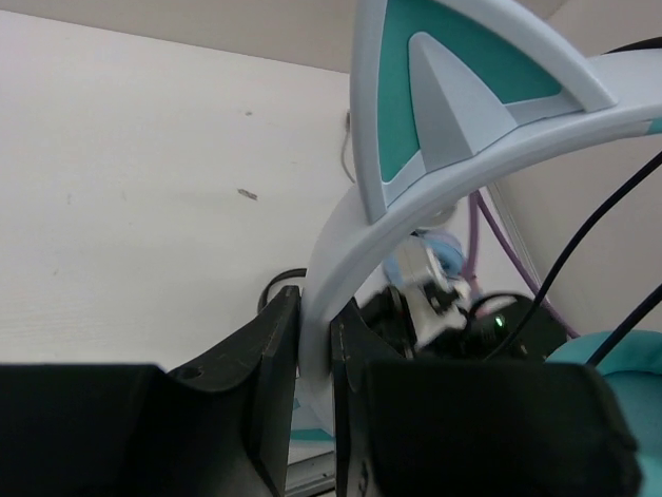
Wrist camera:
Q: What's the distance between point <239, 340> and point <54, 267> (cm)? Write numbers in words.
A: Forty-nine centimetres.
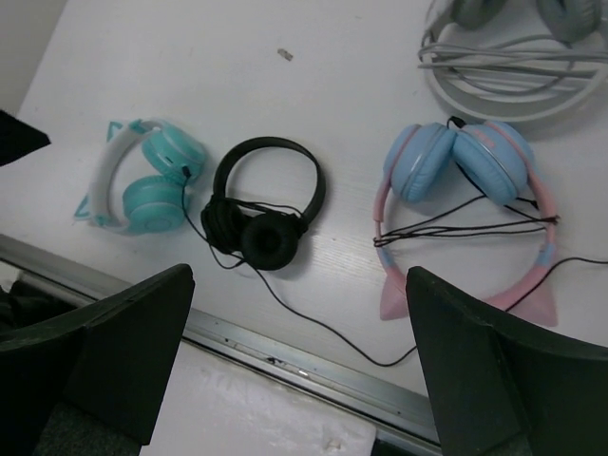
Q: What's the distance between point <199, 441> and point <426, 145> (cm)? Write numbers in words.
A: Forty-three centimetres.
